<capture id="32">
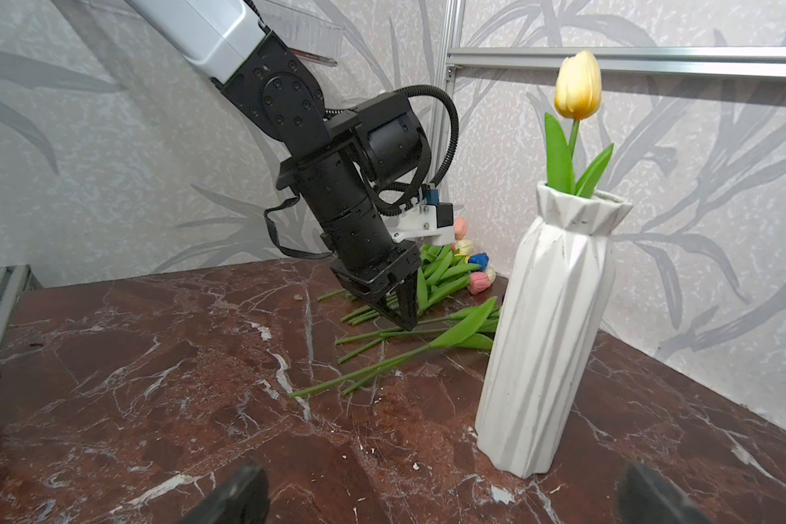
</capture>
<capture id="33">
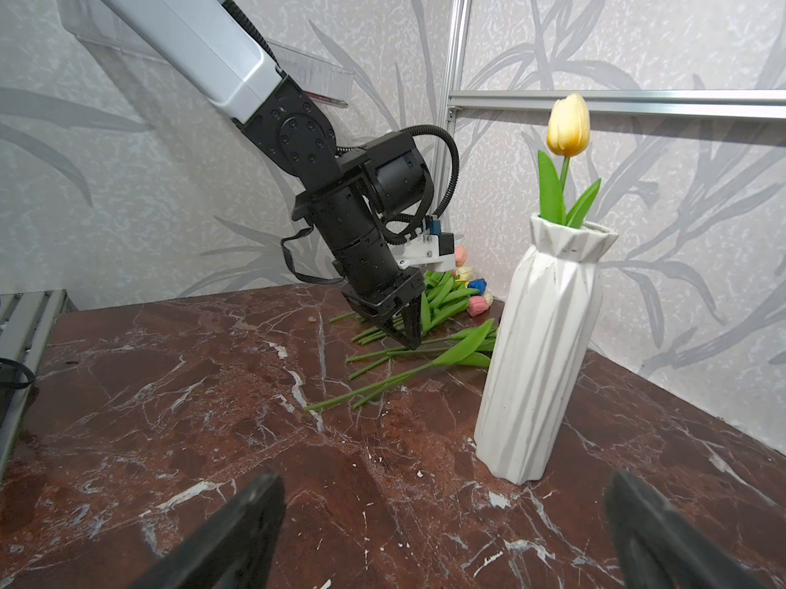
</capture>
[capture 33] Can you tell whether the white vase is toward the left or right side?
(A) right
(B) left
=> A
